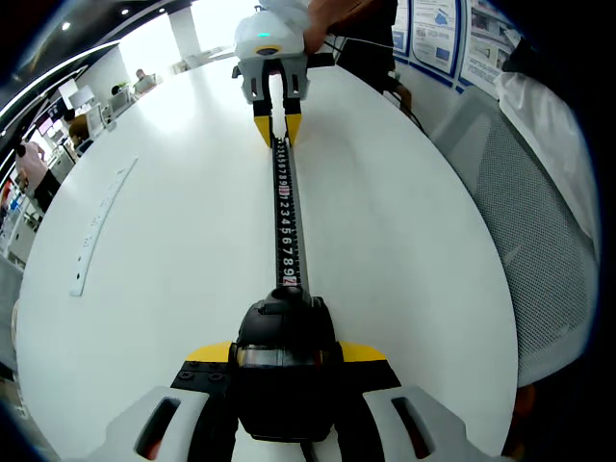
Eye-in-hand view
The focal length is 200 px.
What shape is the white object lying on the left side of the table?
It is a long, thin, straight strip.
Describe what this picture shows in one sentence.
A gripper holds a black tape measure over a white table while another gripper with yellow fingertips holds the far end of its pulled-out tape, with people and desks in the background.
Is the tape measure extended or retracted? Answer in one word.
Extended
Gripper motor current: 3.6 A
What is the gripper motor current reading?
The gripper motor current is 3.6 A.
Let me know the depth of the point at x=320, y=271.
6.9 inches
